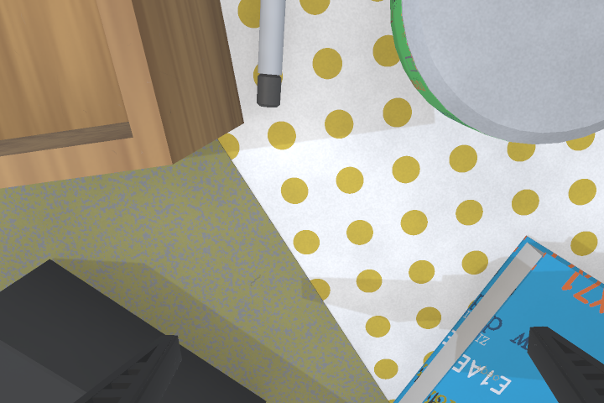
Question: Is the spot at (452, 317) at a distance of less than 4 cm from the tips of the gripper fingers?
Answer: nope

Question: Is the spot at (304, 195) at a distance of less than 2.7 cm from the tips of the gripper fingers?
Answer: nope

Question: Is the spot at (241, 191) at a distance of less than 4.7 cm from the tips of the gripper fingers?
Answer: nope

